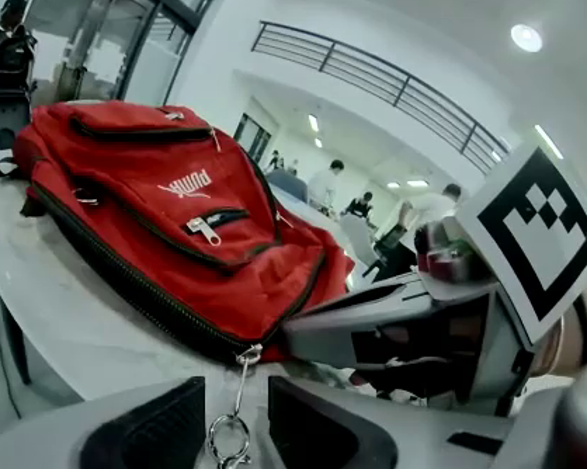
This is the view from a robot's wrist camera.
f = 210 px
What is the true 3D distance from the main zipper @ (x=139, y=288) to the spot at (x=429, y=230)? 18.1cm
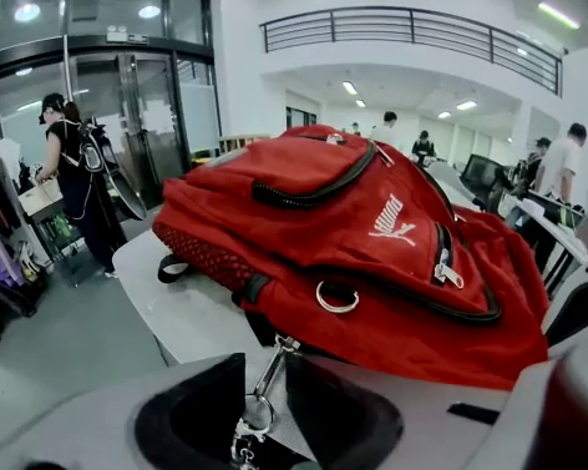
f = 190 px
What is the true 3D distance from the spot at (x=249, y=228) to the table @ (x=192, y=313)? 8.9cm
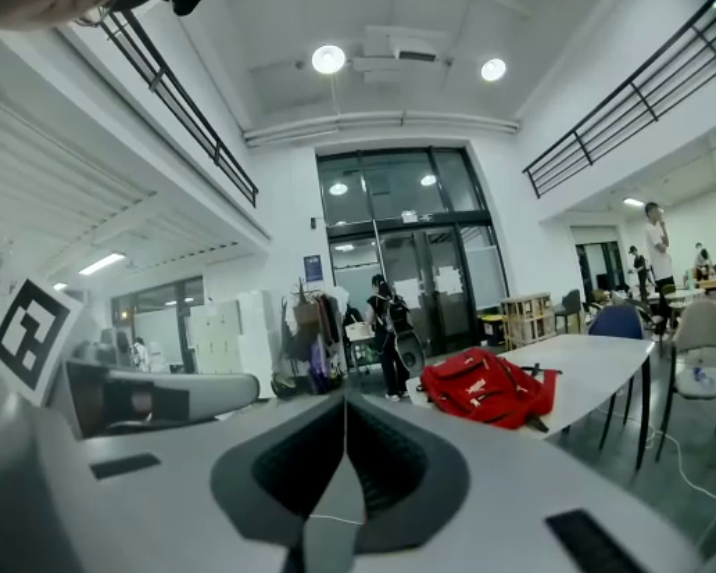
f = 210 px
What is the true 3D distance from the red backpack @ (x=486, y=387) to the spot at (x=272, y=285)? 330.0cm
